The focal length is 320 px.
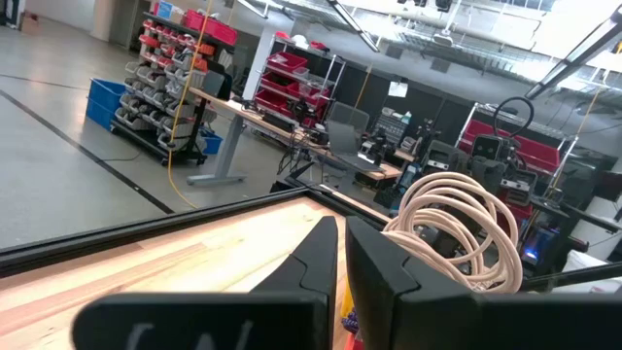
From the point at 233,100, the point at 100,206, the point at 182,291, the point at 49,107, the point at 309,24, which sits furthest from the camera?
the point at 309,24

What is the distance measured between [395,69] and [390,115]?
97.5 centimetres

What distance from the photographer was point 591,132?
3.93m

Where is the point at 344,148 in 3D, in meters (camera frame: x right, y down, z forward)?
(0.219, -0.210, 2.235)

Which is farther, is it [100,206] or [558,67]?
[558,67]

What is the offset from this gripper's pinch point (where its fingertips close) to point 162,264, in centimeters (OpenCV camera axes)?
(-19.5, 8.8, 27.5)

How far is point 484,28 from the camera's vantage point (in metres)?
4.13

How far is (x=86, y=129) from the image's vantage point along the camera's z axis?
310.6 centimetres

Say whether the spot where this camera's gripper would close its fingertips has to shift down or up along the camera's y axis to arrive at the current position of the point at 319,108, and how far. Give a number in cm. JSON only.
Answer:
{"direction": "up", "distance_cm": 69.1}

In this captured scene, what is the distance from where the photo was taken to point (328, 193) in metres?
0.88

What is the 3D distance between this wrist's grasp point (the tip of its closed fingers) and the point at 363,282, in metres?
0.03

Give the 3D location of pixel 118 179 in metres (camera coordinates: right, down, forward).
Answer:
(-1.501, 0.011, 2.397)

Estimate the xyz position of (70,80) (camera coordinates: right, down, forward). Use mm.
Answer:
(-3352, -1346, 4287)

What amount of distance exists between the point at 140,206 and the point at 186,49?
4.969 ft

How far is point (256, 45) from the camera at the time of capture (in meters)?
5.26

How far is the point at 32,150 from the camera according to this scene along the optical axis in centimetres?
231.3

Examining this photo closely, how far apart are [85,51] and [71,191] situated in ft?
15.23

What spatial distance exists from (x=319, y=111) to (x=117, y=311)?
3085 millimetres

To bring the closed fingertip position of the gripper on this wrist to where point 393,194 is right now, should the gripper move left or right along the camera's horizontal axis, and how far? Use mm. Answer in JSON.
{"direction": "right", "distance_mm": 544}

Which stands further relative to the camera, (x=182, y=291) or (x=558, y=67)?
(x=558, y=67)

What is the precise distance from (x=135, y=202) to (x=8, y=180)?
0.68 meters

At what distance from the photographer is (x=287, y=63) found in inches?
125.99

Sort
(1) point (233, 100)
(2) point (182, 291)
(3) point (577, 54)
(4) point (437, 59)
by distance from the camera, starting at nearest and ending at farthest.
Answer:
(2) point (182, 291), (1) point (233, 100), (3) point (577, 54), (4) point (437, 59)

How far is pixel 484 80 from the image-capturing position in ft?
15.21

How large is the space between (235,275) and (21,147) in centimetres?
280.3

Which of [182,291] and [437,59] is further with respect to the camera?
[437,59]

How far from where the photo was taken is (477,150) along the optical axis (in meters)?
0.58
